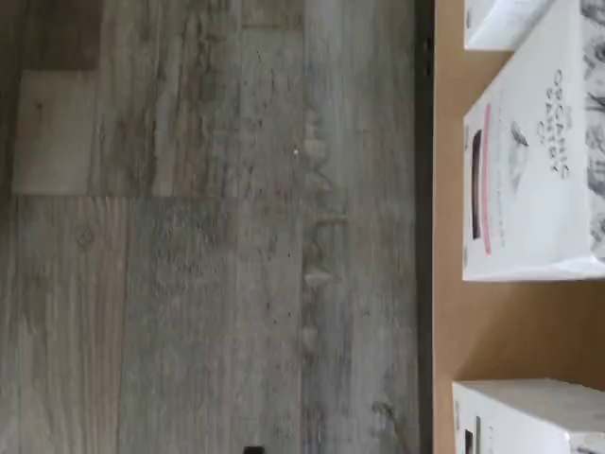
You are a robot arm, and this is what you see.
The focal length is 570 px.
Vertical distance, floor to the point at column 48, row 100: 0.0cm
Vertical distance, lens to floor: 46.9cm
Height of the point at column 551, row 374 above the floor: 7.3cm
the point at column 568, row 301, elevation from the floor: 7.5cm
